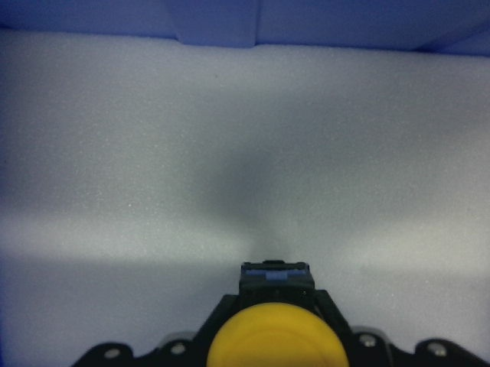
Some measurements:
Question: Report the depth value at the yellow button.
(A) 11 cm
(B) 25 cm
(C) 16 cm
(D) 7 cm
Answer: A

